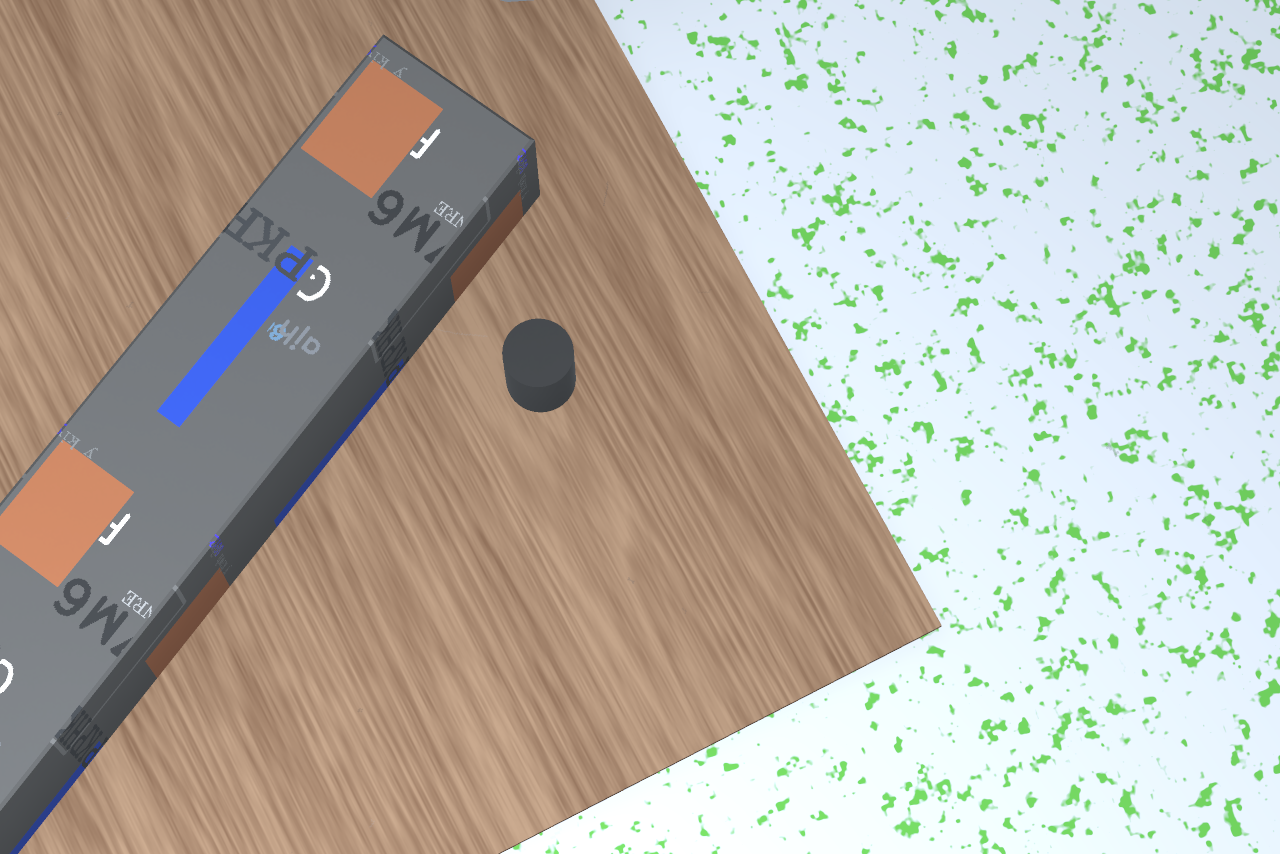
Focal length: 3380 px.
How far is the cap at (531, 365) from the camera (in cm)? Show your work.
True size ~ 1.6 cm
Opposite edges: (504, 368), (574, 362)
Size in pixels = sqrt((574 - 504)**2 + (368 - 362)**2) = 70 px
Depth = focal length * true size / size in pixels = 3380 * 1.6 / 70 = 77.3 cm
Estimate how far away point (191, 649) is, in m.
0.788
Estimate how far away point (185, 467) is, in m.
0.759
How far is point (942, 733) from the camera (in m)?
0.783
